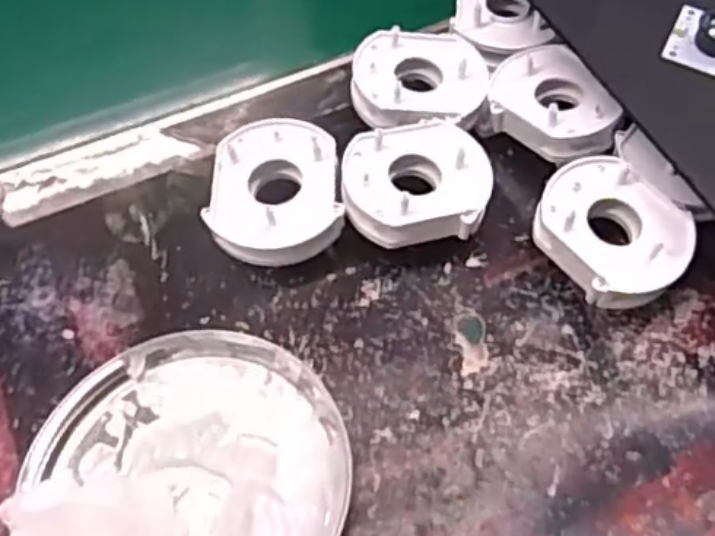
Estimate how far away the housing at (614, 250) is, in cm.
38.5
